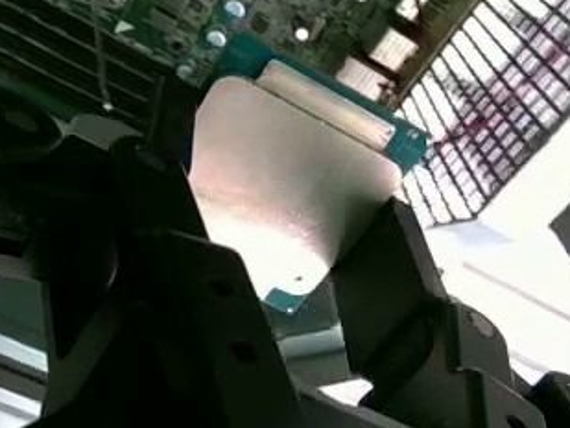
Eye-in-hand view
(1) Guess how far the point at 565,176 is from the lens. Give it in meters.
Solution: Depth: 0.184 m.
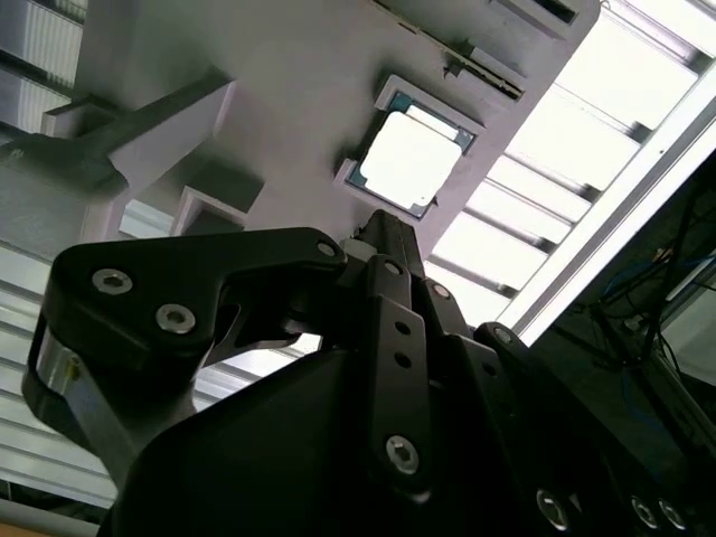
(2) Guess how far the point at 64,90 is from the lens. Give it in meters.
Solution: Depth: 0.239 m.
